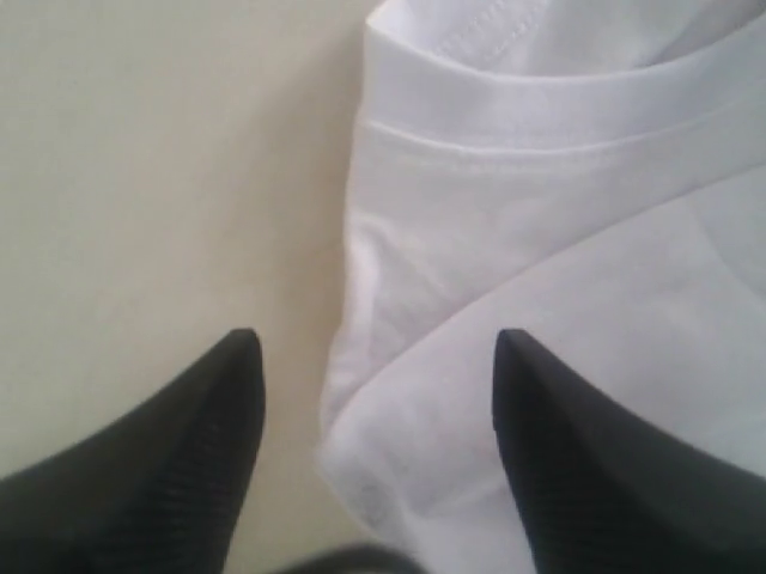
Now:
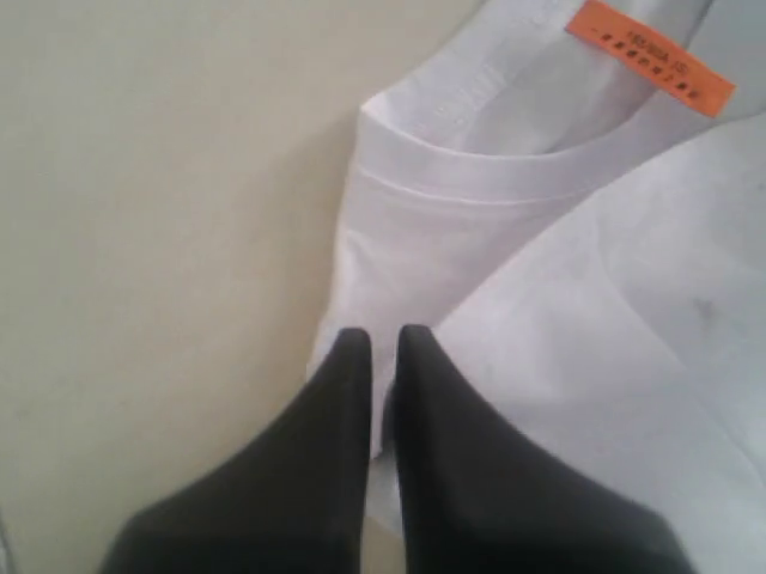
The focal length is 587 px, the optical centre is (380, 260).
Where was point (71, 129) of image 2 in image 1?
out of view
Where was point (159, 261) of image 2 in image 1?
[105, 269]
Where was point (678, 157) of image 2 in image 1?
out of view
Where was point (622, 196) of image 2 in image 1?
out of view
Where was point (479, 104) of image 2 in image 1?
out of view
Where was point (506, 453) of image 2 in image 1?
on the gripper
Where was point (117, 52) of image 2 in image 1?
out of view
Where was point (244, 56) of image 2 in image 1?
out of view
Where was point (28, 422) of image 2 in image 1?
out of view
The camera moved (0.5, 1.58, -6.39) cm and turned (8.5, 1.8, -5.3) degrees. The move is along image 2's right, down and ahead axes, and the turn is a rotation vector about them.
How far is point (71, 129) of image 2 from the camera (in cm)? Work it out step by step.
In image 1: out of view, so can't triangulate
Depth ≈ 18.8 cm
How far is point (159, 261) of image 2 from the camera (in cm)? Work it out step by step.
In image 1: (105, 269)
Lens distortion: small
Without the rotation = (105, 269) rotated by (-8.5, -1.8, 5.3) degrees = (75, 330)
Parallax in x = 75 - 159 = -84 px
Pixels from centre = 75 - 380 = -305 px
Depth = (focal length · move right - pixels from centre · move ahead) / parallax = (587 · 0.5 - (-305) · (-6.39)) / (-84) = (293.5 - 1948.95) / (-84) = -1655.45 / (-84) = 19.7 cm
